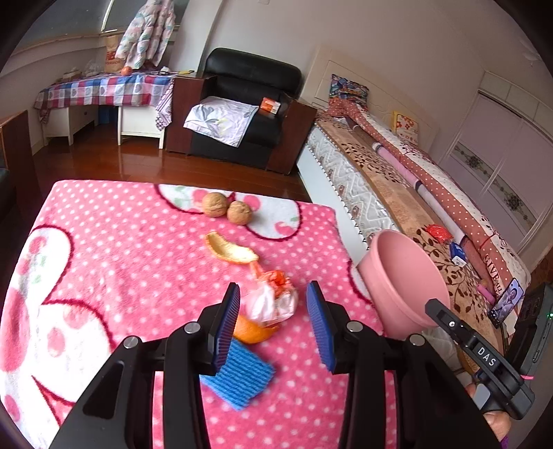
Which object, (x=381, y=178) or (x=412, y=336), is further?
(x=381, y=178)

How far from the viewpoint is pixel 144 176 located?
1054 mm

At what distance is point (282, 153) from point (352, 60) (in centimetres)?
119.1

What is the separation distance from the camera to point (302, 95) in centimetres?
157.0

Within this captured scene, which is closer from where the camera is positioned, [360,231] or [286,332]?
[286,332]

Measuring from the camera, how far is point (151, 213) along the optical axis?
262 millimetres

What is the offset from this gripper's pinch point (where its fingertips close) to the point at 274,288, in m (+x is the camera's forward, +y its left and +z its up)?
(0.075, 0.000, -0.019)

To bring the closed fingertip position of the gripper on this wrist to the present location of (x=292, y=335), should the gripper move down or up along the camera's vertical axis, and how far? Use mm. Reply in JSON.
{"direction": "down", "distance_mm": 79}

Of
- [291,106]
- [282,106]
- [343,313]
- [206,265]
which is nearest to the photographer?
[343,313]

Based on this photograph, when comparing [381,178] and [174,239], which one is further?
[381,178]

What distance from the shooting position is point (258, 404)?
15.3cm

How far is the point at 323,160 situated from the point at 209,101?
32.69 inches

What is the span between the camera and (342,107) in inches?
54.44

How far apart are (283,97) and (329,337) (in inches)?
63.94

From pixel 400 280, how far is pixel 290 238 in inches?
12.86

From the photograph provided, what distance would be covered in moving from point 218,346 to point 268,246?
23.3 centimetres

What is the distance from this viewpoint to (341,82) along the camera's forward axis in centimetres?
143.1

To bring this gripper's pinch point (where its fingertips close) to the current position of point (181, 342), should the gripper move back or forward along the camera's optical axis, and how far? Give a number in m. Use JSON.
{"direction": "back", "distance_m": 0.063}

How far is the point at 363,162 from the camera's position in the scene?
826 millimetres

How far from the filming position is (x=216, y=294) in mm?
226

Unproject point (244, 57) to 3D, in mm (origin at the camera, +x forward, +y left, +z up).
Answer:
(1276, 247, 1435)

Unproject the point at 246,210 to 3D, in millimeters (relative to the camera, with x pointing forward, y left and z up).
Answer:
(298, 40, 34)

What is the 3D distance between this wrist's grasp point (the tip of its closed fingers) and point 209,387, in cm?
11.9

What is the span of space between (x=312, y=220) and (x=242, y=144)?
1.094m

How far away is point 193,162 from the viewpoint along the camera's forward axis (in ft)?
4.203

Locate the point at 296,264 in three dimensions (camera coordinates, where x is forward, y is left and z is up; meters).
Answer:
(0.297, -0.031, -0.042)

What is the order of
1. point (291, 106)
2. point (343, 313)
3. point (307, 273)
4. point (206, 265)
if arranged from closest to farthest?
point (343, 313) → point (206, 265) → point (307, 273) → point (291, 106)
